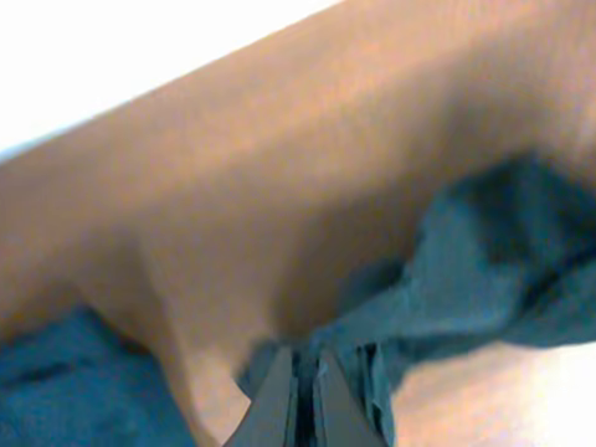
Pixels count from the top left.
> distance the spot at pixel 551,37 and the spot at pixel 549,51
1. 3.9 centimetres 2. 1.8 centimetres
2. 1.8 centimetres
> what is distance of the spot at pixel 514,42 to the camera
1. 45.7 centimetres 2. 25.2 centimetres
1. 45.7 centimetres
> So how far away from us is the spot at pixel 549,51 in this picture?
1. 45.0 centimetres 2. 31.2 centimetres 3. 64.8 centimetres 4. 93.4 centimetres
1. 45.0 centimetres
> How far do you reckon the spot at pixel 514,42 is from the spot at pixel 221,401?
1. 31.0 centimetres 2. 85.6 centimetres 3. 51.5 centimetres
3. 51.5 centimetres
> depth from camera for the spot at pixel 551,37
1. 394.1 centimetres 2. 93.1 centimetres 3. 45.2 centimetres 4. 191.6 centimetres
3. 45.2 centimetres
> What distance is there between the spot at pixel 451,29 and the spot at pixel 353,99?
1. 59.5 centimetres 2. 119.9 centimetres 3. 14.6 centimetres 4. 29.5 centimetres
3. 14.6 centimetres
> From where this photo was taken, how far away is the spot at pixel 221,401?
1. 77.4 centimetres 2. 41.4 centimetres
2. 41.4 centimetres
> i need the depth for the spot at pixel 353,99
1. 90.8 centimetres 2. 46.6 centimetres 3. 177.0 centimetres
2. 46.6 centimetres
